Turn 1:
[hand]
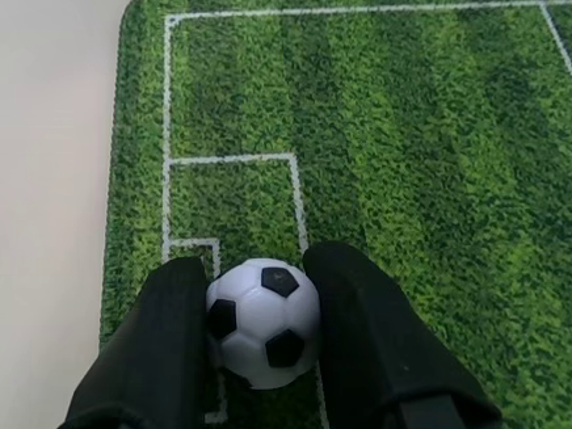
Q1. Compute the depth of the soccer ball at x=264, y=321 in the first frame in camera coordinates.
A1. 0.080 meters

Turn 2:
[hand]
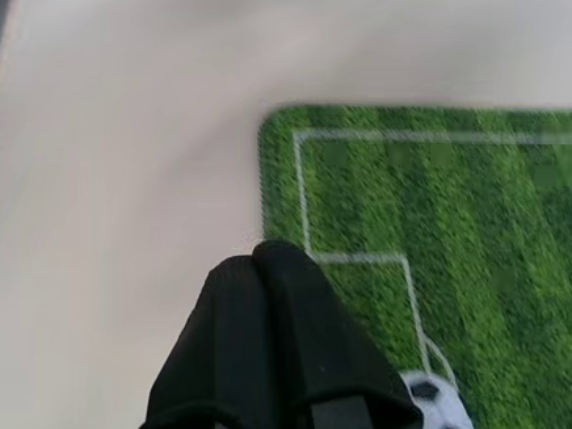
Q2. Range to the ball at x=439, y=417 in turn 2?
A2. 0.144 meters

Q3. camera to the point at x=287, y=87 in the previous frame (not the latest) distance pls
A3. 0.137 meters

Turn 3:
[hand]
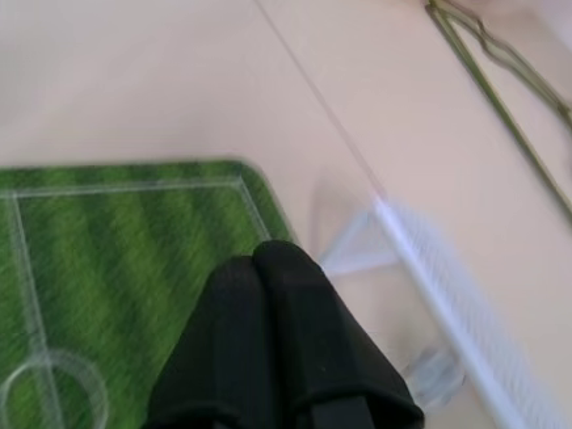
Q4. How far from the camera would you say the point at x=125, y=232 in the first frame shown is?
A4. 0.113 meters

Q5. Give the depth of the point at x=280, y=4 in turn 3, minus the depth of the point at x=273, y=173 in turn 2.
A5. 0.219 meters

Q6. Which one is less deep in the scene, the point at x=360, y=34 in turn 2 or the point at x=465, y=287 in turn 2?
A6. The point at x=465, y=287 in turn 2

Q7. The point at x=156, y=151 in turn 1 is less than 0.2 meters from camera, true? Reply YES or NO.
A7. YES

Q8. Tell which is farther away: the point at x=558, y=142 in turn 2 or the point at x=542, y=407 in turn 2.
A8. The point at x=558, y=142 in turn 2

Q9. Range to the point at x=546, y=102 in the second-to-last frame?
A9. 0.214 meters

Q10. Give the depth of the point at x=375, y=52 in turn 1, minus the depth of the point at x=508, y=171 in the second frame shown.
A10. -0.048 meters

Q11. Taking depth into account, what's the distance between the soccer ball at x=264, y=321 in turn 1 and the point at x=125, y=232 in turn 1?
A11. 0.048 meters

